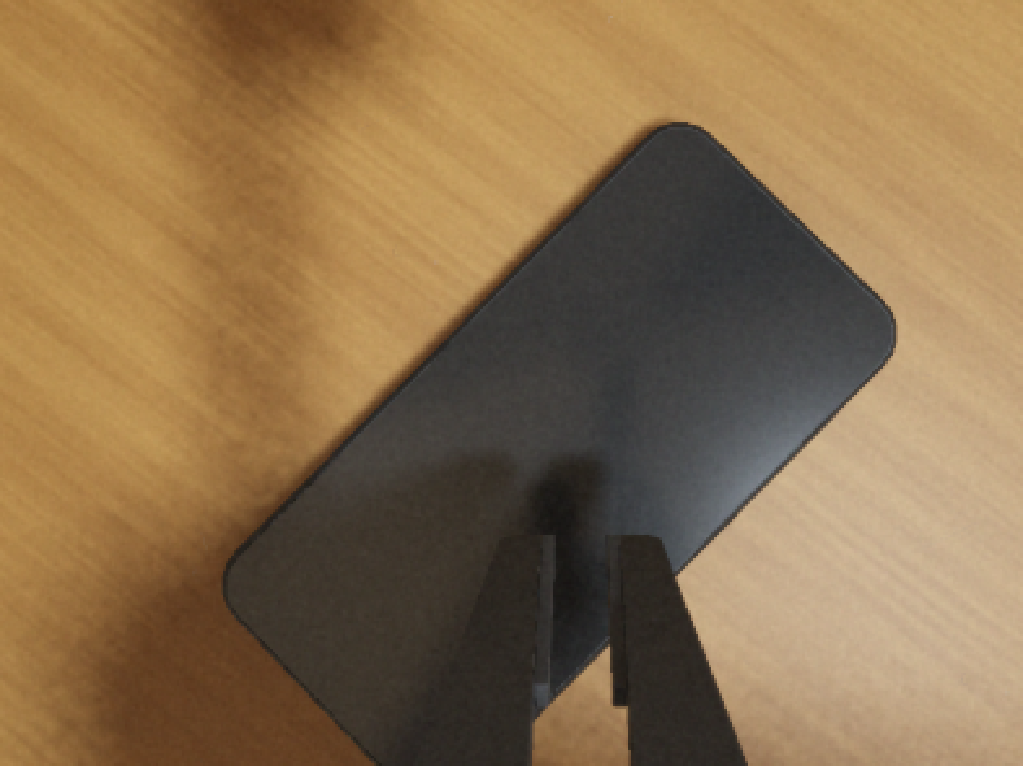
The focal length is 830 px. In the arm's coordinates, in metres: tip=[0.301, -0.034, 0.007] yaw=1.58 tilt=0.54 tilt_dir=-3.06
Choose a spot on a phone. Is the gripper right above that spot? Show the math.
Phone: pixel (564, 434)
Going straight down, the gripper lands at: (586, 509)
Offset right in the image ≈ -0.005 m
Offset up in the image ≈ 0.017 m
Image right, in the arm's axes = (cos(yaw), sin(yaw)) = (cos(1.58), sin(1.58)) = (-0.009, 1.000)
Image up, in the arm's axes = (-sin(yaw), cos(yaw)) = (-1.000, -0.009)
Move = offset right · image right + offset up · image up = -0.005 · (-0.009, 1.000) + 0.017 · (-1.000, -0.009) = (-0.017, -0.005) m
Target = tip + move = (0.301, -0.034) + (-0.017, -0.005) = (0.284, -0.039) m
Length of the move = √((-0.017)² + (-0.005)²) = 0.018 m
Lined up (within 0.02 m)? 0.018 < 0.02, so yes
